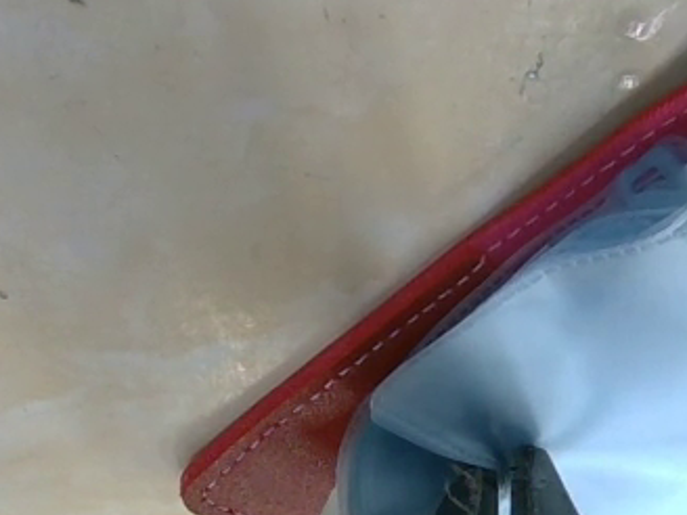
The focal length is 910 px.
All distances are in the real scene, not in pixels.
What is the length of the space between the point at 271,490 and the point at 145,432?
21mm

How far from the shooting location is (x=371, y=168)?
0.355ft

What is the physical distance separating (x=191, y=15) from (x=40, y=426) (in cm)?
6.1

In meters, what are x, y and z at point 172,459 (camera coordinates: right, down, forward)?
(-0.024, 0.029, 0.134)

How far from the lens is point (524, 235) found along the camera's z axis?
0.114 metres

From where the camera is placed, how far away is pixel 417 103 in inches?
4.08

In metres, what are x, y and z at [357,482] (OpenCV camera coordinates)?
(0.002, 0.032, 0.127)

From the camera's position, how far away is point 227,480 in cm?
13.3

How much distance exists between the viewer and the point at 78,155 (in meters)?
0.102

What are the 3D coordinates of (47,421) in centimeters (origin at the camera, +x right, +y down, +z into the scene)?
(-3.8, 2.2, 12.5)

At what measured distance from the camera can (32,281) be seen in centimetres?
11.1

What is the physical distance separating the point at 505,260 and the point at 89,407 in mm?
58

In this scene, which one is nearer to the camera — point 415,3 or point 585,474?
point 415,3

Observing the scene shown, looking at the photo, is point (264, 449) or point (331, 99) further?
point (264, 449)

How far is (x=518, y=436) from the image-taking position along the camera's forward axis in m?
0.132

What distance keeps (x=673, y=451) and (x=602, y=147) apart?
0.056m

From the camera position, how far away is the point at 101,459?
131 mm

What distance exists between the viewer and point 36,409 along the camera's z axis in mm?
124

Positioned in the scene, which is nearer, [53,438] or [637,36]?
[637,36]

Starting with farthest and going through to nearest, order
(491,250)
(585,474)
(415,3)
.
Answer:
(585,474)
(491,250)
(415,3)

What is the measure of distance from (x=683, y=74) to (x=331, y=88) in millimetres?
42

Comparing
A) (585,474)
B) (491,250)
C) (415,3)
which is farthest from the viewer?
(585,474)
